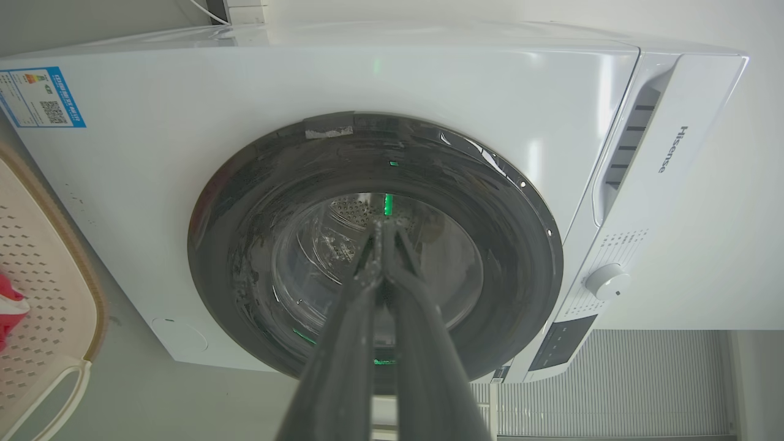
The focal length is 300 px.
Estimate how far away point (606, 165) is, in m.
0.341
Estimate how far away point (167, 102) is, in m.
0.320
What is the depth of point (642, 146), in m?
0.332
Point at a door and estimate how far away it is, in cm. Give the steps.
Location: (245, 209)
Edges: (187, 242), (561, 248)
Size in the image = √((561 - 187)² + (248 - 242)²) = 374 px
Real size ≈ 46.0 cm
Depth = focal length · real size / size in the image = 300 · 46.0 / 374 = 36.9 cm
